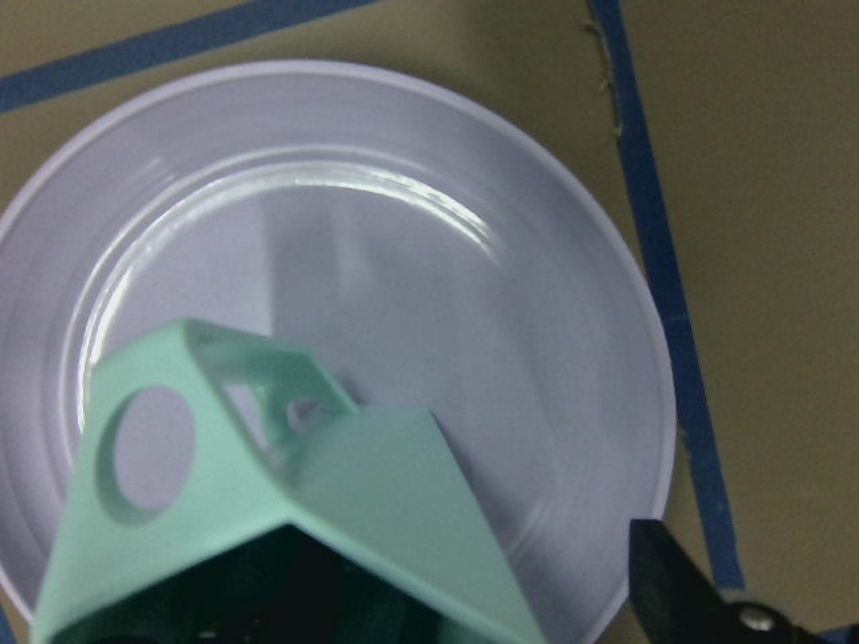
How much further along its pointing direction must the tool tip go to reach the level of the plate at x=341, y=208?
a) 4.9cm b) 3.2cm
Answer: b)
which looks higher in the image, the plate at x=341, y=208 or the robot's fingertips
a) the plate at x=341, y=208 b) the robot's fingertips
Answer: a)
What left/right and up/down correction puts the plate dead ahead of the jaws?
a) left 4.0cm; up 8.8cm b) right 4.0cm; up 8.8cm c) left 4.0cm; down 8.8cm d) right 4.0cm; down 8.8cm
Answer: a)
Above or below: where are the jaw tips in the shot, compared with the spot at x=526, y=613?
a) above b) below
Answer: a)
